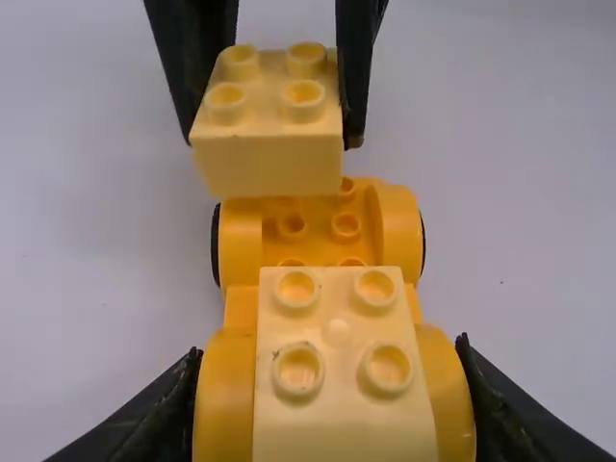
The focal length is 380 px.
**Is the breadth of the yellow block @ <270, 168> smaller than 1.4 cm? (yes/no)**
no

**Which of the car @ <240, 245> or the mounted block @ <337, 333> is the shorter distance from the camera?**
Comparing the car @ <240, 245> with the mounted block @ <337, 333>, the nearer to the camera is the mounted block.

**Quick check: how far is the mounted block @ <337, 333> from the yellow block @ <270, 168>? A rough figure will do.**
distance from the mounted block @ <337, 333> to the yellow block @ <270, 168> is roughly 4 cm

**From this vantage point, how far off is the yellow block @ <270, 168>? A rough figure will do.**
The z-distance from the camera to the yellow block @ <270, 168> is 9 cm.

